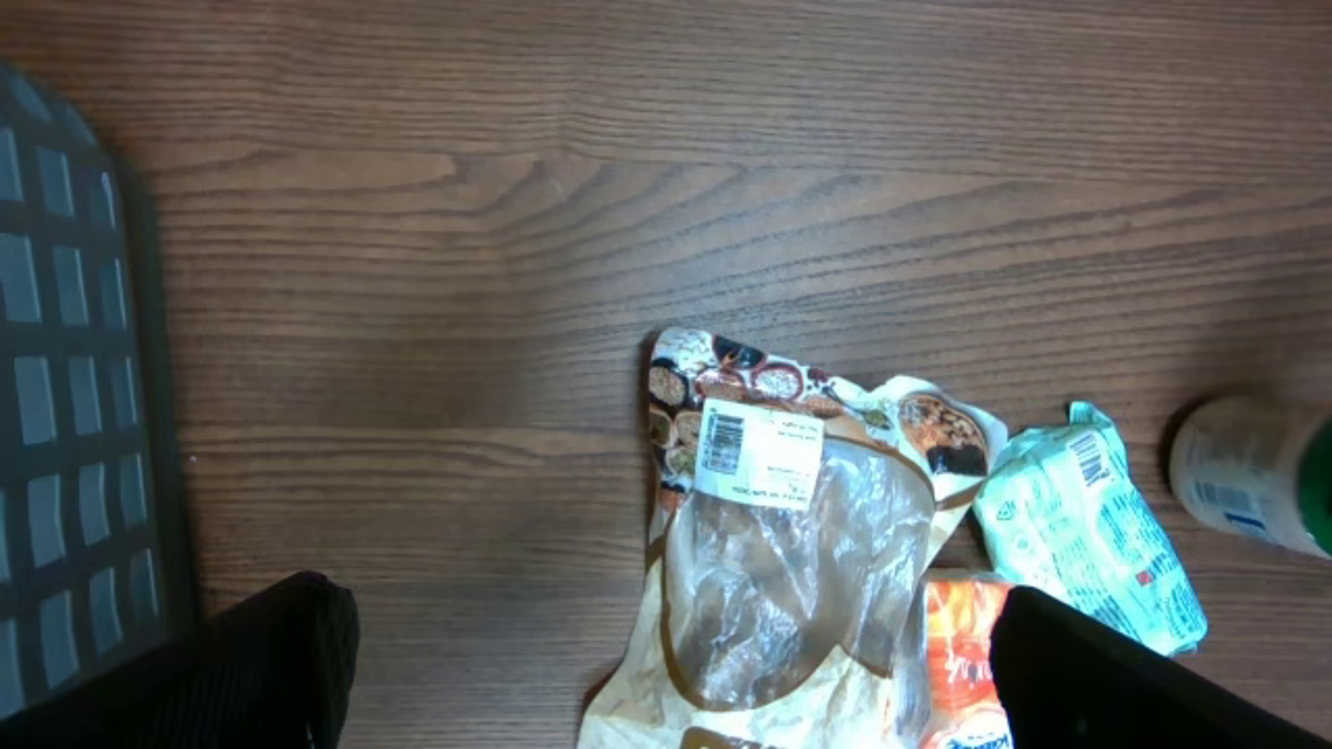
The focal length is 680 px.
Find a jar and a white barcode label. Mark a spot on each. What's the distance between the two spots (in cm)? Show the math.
Jar: at (1251, 450), depth ≈ 29.3 cm
White barcode label: at (760, 444), depth ≈ 27.0 cm
Difference across the image ≈ 21.9 cm
Depth difference = 29.3 − 27.0 = 2.3 cm
Distance = √(difference across the image² + depth difference²) = √(21.9² + 2.3²) = 22.0 cm
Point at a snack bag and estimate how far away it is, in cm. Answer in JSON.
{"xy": [816, 471], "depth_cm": 27.0}
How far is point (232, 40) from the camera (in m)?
0.29
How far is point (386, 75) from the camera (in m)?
0.29
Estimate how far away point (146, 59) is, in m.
0.29
